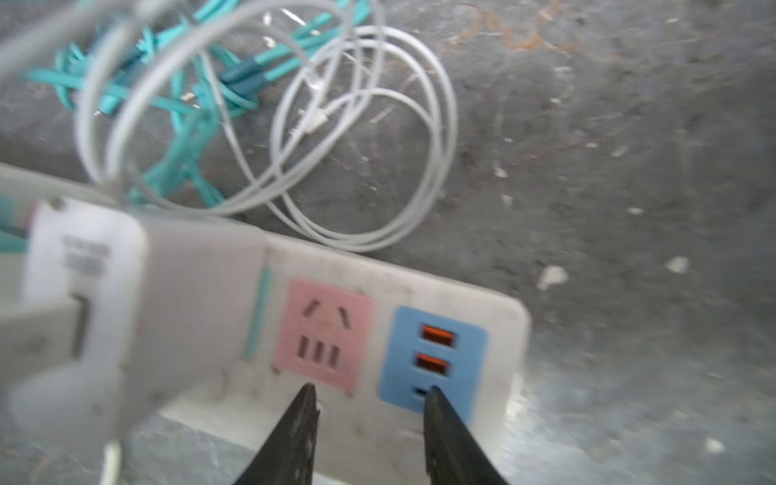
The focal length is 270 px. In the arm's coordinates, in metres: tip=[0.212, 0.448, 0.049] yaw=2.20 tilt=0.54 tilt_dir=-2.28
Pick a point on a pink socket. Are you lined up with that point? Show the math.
Pink socket: at (323, 332)
Spot straight below the gripper: (372, 388)
Offset right in the picture ~ -0.019 m
Offset up in the picture ~ 0.019 m
Picture right, in the arm's axes = (cos(yaw), sin(yaw)) = (cos(2.20), sin(2.20)) = (-0.589, 0.808)
Picture up, in the arm's axes = (-sin(yaw), cos(yaw)) = (-0.808, -0.589)
Move = offset right * picture right + offset up * picture up = -0.019 * (-0.589, 0.808) + 0.019 * (-0.808, -0.589) = (-0.004, -0.027) m
Goal = tip + move = (0.212, 0.448) + (-0.004, -0.027) = (0.208, 0.421) m
Distance to move = sqrt((-0.004)**2 + (-0.027)**2) = 0.027 m
Lined up (within 0.02 m)? 0.027 >= 0.02, so no
